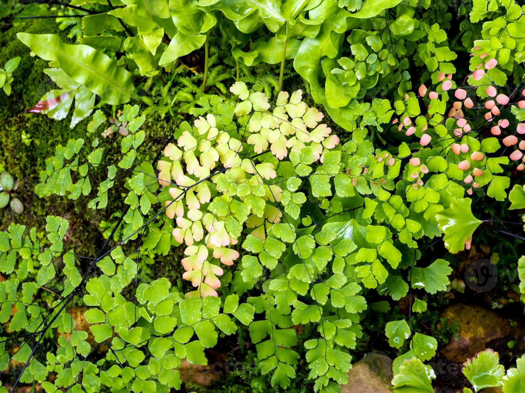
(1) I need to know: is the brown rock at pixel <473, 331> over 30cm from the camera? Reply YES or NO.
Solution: YES
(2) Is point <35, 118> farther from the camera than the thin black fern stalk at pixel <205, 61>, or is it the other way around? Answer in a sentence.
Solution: Depth comparison of point <35, 118> and the thin black fern stalk at pixel <205, 61>: the farther is point <35, 118>.
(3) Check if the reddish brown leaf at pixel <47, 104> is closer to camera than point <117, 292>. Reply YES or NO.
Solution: NO
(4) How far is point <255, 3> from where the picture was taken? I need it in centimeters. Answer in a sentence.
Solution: Seen from the camera, point <255, 3> lies at a depth of 53.2cm.
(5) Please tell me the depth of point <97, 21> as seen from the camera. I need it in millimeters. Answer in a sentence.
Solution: The distance from the camera to point <97, 21> is 620mm.
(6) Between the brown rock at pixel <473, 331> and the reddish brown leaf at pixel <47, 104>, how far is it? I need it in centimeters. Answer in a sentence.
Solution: The segment joining the reddish brown leaf at pixel <47, 104> and the brown rock at pixel <473, 331> has a length of 61.5cm.
